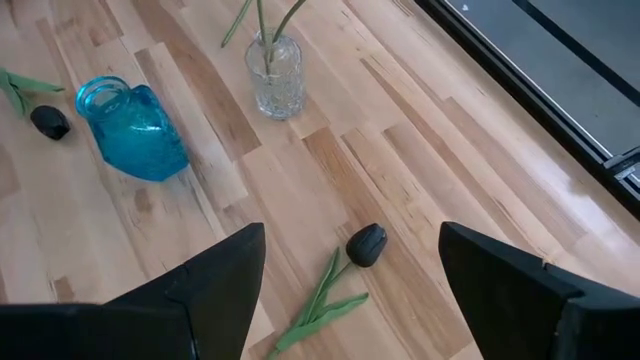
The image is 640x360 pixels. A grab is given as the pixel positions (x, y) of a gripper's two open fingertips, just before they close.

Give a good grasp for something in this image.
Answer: [[38, 141], [73, 110]]

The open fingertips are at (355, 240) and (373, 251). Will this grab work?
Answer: No

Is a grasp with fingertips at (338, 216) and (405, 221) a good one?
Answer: No

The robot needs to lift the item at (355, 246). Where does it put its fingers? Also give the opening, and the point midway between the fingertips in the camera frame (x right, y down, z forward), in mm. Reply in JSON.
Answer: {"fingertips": [[342, 232], [387, 260]], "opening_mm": 56, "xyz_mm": [43, 71, 354]}

